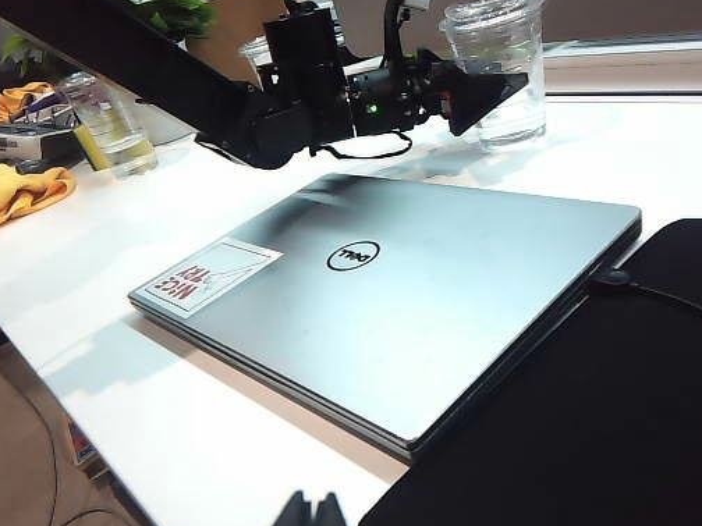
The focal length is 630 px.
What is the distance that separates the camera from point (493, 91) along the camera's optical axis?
0.556 meters

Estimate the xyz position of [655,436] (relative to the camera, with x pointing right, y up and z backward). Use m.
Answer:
(0.128, -0.073, -0.261)

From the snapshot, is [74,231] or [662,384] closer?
[662,384]

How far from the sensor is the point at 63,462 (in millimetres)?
1650

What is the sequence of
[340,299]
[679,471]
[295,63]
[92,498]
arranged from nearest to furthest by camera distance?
[679,471] → [340,299] → [295,63] → [92,498]

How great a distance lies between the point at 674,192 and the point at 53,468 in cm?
165.3

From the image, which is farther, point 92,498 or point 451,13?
point 92,498

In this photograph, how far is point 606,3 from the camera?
0.725 m

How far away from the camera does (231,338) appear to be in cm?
41.1

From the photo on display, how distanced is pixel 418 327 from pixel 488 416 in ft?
0.241

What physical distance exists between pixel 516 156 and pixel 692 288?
0.269 metres

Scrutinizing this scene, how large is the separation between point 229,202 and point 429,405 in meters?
0.463

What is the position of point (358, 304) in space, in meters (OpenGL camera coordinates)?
(0.005, -0.026, -0.399)

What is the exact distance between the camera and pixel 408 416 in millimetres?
299

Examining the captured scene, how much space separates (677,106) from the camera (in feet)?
1.847

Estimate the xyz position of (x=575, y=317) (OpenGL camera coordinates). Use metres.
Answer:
(0.123, -0.030, -0.343)

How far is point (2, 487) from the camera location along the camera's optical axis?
164.0 centimetres

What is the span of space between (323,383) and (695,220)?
250mm

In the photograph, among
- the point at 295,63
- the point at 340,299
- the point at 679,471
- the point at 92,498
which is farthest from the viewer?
the point at 92,498

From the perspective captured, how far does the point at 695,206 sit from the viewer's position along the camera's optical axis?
41.4 centimetres

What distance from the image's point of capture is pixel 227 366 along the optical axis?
1.379 feet

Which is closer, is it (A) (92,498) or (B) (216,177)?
(B) (216,177)

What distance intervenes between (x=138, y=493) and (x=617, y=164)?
16.33 inches
